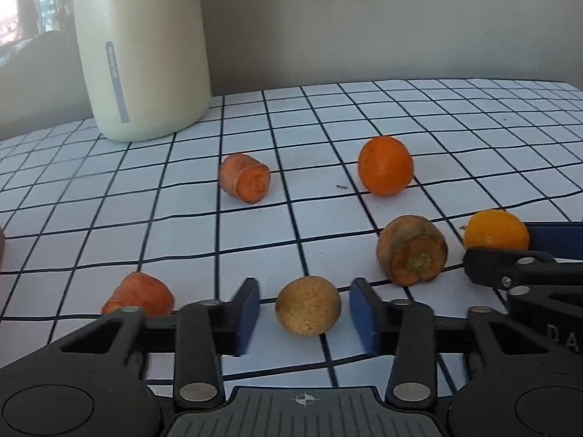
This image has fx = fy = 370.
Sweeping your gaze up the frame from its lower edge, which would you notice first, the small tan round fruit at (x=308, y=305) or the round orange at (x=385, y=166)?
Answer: the small tan round fruit
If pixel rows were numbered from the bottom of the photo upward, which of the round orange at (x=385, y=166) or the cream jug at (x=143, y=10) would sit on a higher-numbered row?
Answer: the cream jug
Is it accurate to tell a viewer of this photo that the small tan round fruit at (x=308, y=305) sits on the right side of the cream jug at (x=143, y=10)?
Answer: yes
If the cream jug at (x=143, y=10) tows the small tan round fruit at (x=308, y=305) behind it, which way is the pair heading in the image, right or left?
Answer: left
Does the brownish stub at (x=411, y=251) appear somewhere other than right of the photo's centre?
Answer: no
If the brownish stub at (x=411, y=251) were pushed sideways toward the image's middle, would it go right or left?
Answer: left
